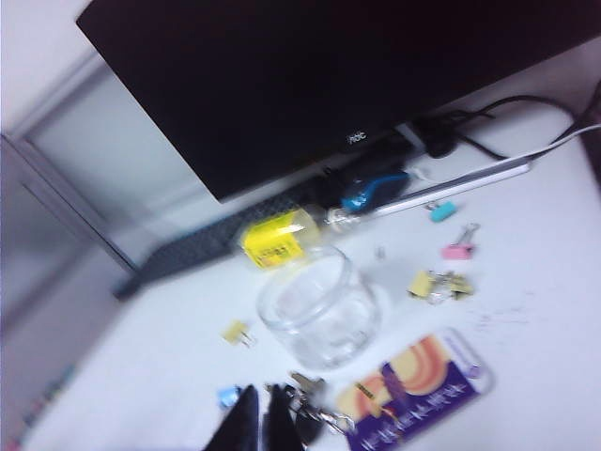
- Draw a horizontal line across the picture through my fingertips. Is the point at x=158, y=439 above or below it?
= below
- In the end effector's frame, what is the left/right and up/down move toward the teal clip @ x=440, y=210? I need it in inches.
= right 5.8 / down 5.7
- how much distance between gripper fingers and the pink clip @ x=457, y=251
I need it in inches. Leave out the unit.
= 13.2
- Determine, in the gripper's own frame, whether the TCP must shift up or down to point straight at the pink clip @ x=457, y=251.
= down
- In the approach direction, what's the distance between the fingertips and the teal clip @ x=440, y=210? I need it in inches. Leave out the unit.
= 13.3
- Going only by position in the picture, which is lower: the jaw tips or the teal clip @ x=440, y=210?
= the jaw tips
